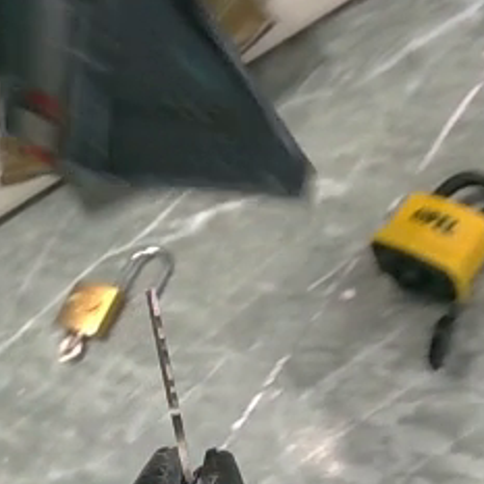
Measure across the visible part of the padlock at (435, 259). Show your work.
Physical size ≈ 4.9 cm
Opposite edges: (376, 232), (474, 277)
Size in pixels = √((474 - 376)² + (277 - 232)²) = 108 px
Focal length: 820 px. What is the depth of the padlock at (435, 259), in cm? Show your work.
Distance = focal length × physical size / size in pixels = 820 × 4.9 / 108 = 37.2 cm
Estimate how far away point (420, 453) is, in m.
0.351
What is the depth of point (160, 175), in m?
0.251
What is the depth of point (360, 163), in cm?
44.9
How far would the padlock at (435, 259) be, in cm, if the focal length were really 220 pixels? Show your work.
Distance = focal length × physical size / size in pixels = 220 × 4.9 / 108 = 10.0 cm
